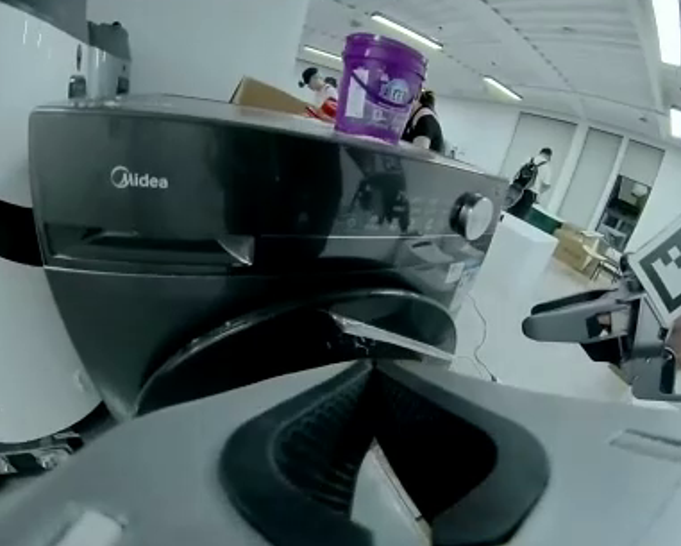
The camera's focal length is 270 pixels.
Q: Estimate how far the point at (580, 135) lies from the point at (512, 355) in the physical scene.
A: around 507.6 centimeters
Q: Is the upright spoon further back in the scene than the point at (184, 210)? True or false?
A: I can't see the upright spoon here.
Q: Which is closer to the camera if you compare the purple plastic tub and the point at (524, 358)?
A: the purple plastic tub
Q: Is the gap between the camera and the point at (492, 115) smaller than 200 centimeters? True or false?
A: false
